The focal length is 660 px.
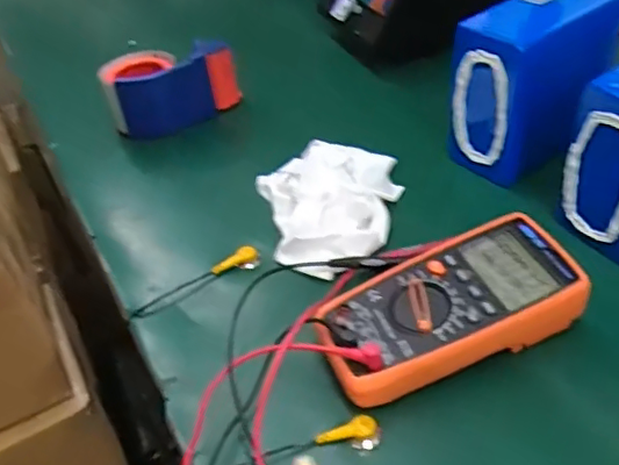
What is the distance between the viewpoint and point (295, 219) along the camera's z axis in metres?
0.569

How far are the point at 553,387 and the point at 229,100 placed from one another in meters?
0.465

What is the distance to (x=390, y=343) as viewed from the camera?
0.449m

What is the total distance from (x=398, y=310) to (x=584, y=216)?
0.618 feet

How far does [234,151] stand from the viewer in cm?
75.1

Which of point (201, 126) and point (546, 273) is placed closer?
point (546, 273)

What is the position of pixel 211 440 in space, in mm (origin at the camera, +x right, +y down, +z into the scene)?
(-65, 138, 441)

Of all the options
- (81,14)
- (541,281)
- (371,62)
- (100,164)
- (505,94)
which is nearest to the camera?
(541,281)

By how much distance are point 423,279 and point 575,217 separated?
16.0 centimetres

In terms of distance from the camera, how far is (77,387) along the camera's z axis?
686 mm

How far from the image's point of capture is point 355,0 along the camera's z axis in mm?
789

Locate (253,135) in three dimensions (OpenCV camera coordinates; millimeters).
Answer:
(-64, -111, 755)

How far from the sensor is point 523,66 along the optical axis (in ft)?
1.765

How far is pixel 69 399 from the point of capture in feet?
2.224

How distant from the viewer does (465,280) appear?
0.473m

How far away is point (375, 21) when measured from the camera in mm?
775

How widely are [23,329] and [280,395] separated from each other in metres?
0.274

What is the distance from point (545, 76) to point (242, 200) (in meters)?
0.347

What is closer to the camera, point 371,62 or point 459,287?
point 459,287

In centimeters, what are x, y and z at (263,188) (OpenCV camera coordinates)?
(-4.5, -4.2, 63.9)

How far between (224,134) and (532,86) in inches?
13.51

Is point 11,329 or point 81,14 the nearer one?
point 11,329

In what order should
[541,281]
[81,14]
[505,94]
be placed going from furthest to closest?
[81,14]
[505,94]
[541,281]
